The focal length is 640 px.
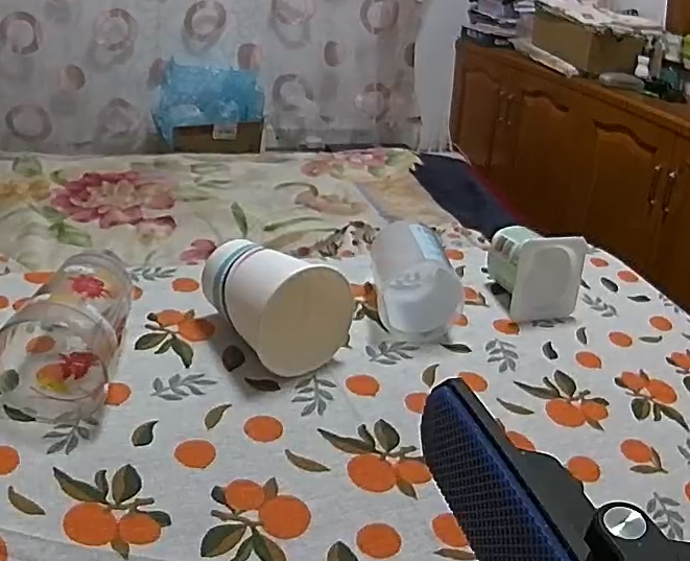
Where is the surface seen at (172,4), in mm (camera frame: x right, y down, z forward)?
(-554, -934, 1978)

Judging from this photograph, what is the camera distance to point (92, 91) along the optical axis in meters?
2.00

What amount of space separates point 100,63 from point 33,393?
6.429 ft

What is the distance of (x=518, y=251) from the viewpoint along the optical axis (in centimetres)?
46.2

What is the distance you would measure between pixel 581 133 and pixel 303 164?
2.847ft

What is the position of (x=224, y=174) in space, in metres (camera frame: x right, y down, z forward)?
(-0.275, -0.243, 1.454)

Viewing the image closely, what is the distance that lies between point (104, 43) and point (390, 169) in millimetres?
1106

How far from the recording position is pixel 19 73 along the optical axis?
6.169 feet

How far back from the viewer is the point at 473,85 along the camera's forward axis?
2.37m

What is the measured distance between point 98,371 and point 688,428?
36.4 cm

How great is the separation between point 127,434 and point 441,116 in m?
2.37

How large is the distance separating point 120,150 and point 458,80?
4.416 feet

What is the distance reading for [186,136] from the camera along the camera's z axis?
1976 millimetres

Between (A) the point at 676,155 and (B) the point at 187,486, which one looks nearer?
(B) the point at 187,486

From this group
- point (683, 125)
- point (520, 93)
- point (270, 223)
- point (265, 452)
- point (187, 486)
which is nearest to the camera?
point (187, 486)

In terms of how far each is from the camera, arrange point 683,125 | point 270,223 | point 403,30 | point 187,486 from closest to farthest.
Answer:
point 187,486 < point 270,223 < point 683,125 < point 403,30

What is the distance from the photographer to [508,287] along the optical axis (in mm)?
488

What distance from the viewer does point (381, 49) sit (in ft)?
7.38

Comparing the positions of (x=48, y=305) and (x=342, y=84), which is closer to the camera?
(x=48, y=305)

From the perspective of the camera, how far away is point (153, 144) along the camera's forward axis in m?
2.13

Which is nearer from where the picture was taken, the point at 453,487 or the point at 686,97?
the point at 453,487

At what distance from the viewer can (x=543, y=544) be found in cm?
8.0

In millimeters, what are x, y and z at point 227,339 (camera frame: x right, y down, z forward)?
(-75, 38, 411)
